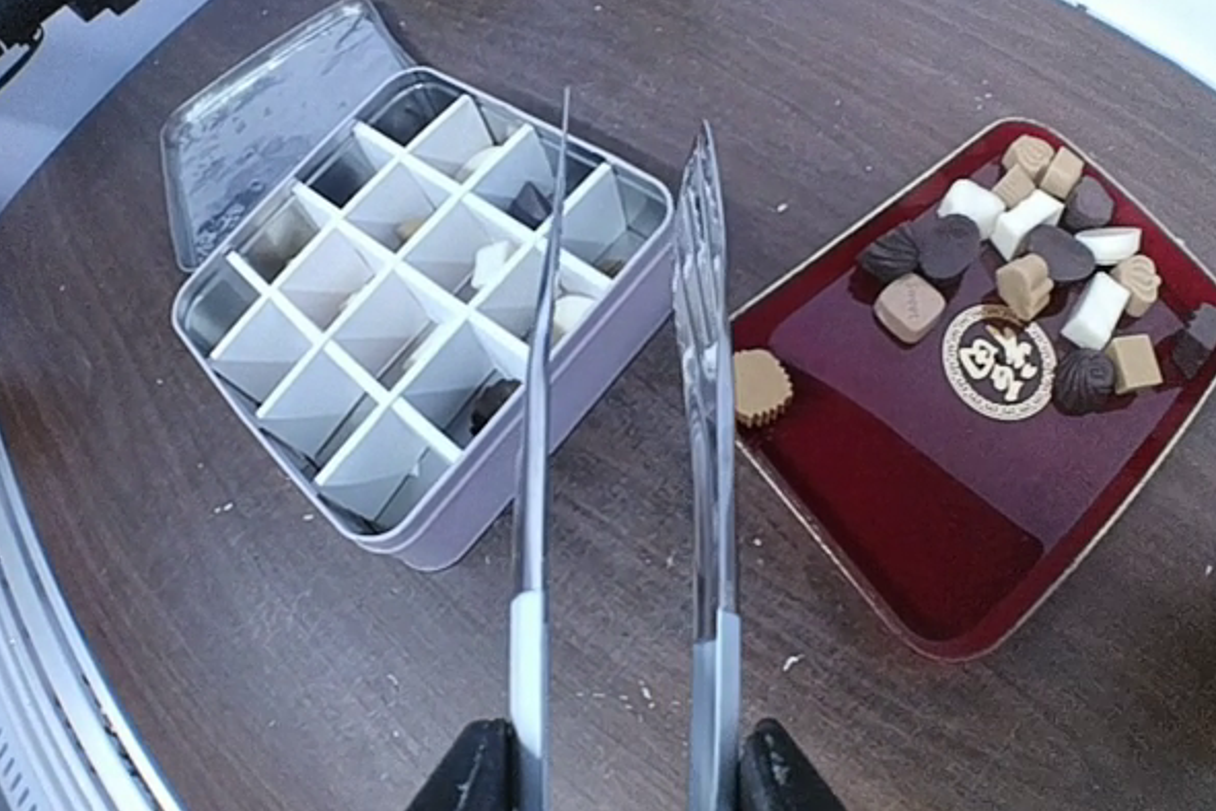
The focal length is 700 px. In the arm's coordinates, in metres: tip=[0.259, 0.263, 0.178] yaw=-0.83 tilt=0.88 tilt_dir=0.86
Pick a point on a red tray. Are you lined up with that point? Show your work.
Red tray: at (957, 515)
Where the gripper would land if lowered vertically: (690, 716)
Error right in the image ~ 0.112 m
Error up in the image ~ 0.068 m
Image right, in the arm's axes = (cos(yaw), sin(yaw)) = (cos(-0.83), sin(-0.83)) = (0.675, -0.738)
Image up, in the arm's axes = (-sin(yaw), cos(yaw)) = (0.738, 0.675)
Move = error right * image right + error up * image up = 0.112 * (0.675, -0.738) + 0.068 * (0.738, 0.675) = (0.126, -0.037) m
New position = tip + move = (0.259, 0.263) + (0.126, -0.037) = (0.385, 0.226) m
Distance to move = sqrt(0.126**2 + (-0.037)**2) = 0.131 m
Lined up (within 0.02 m)? 0.131 >= 0.02, so no
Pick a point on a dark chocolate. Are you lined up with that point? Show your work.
Dark chocolate: at (1085, 373)
Where the gripper would land if lowered vertically: (690, 716)
Error right in the image ~ 0.179 m
Error up in the image ~ 0.117 m
Image right, in the arm's axes = (cos(yaw), sin(yaw)) = (cos(-0.83), sin(-0.83)) = (0.675, -0.738)
Image up, in the arm's axes = (-sin(yaw), cos(yaw)) = (0.738, 0.675)
Move = error right * image right + error up * image up = 0.179 * (0.675, -0.738) + 0.117 * (0.738, 0.675) = (0.207, -0.053) m
New position = tip + move = (0.259, 0.263) + (0.207, -0.053) = (0.466, 0.210) m
Distance to move = sqrt(0.207**2 + (-0.053)**2) = 0.214 m
Lined up (within 0.02 m)? 0.214 >= 0.02, so no
